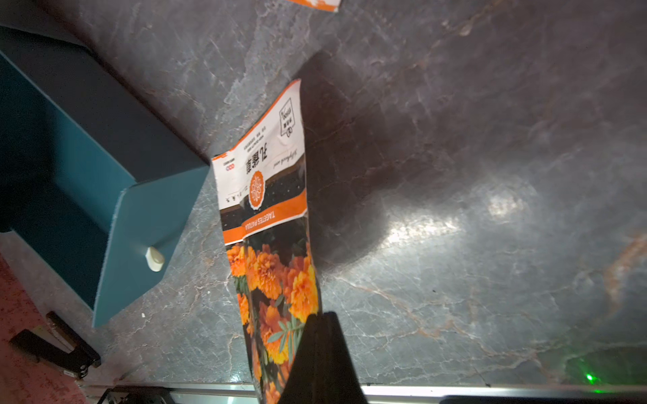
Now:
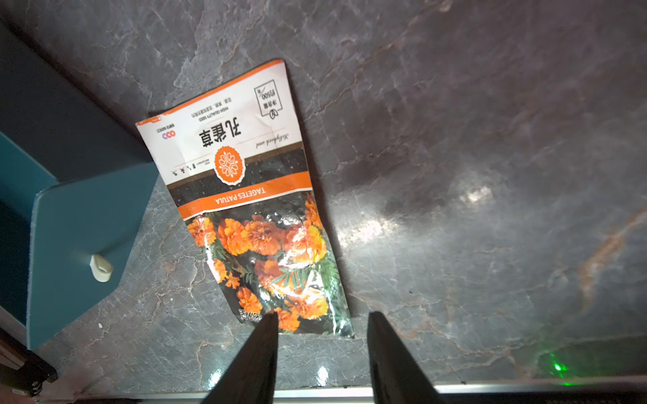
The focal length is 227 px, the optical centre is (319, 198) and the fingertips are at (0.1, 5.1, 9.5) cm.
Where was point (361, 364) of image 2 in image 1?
[384, 362]
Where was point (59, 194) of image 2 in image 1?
[136, 192]
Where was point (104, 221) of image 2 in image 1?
[162, 218]
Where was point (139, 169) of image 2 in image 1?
[191, 173]
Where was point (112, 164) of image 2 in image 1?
[172, 169]
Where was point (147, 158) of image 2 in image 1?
[197, 164]
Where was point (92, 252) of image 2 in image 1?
[149, 244]
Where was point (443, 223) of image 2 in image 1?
[465, 224]
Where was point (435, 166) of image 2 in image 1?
[457, 171]
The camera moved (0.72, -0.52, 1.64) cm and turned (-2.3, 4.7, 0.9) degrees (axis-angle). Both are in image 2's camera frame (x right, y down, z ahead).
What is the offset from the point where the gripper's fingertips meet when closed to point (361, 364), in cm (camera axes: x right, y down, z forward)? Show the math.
Match in image 1: (384, 362)
Lens distortion: small
Without the rotation = (384, 362) rotated by (2.3, -4.7, -0.9) degrees = (365, 345)
Parallax in y = 345 - 364 = -19 px
Pixels from centre = 345 - 198 = 147 px
Depth = (focal length × move down - pixels from centre × move ahead) / parallax = (227 × (-0.52) - 147 × 1.64) / (-19) = (-118.04 - 241.08) / (-19) = -359.12 / (-19) = 18.9 cm
Right of the camera ≈ 3.5 cm
Down from the camera ≈ 12.9 cm
From the fingertips = (right, down, depth) - fingertips = (3.5, 12.9, 18.9) - (0.1, 5.1, 9.5) = (3.4, 7.8, 9.4) cm
Between the fingers? no
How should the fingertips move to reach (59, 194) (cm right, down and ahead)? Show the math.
Match in image 1: (136, 192)
Lens distortion: small
Without the rotation = (136, 192) rotated by (2.3, -4.7, -0.9) degrees = (103, 185)
Parallax in x = 103 - 59 = 44 px
Pixels from centre = 103 - 319 = -216 px
Depth = (focal length × move right - pixels from centre × move ahead) / parallax = (227 × 0.72 - (-216) × 1.64) / 44 = (163.44 - (-354.24)) / 44 = 517.68 / 44 = 11.8 cm
Right of the camera = (x - centre x) × depth / focal length = (59 - 319) × 11.8 / 227 = -13.5 cm
Down from the camera = (y - centre y) × depth / focal length = (194 - 198) × 11.8 / 227 = -0.2 cm
From the fingertips = (right, down, depth) - fingertips = (-13.5, -0.2, 11.8) - (0.1, 5.1, 9.5) = (-13.6, -5.3, 2.3) cm
Between the fingers? no
